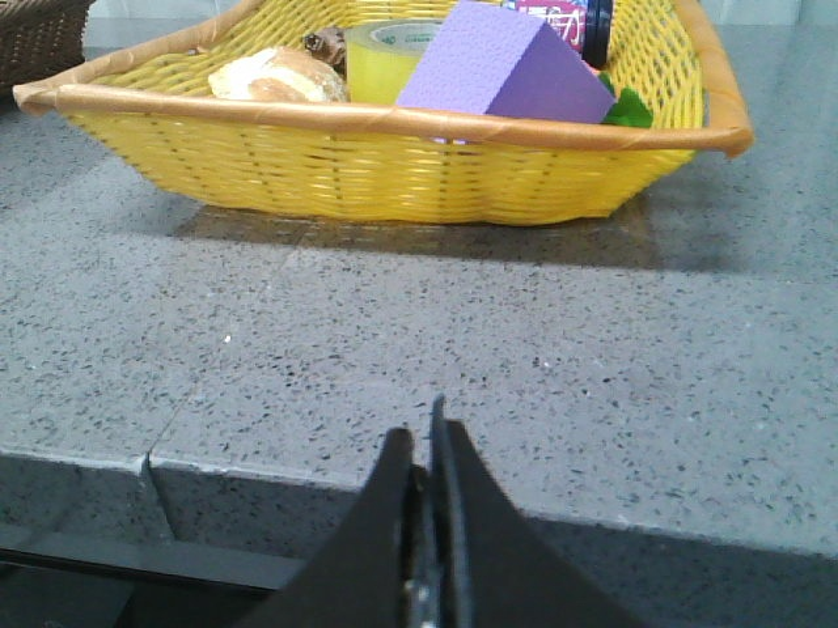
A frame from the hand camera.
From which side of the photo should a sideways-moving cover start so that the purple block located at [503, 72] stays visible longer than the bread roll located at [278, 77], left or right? left
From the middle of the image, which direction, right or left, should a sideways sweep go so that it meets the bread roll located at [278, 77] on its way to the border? left
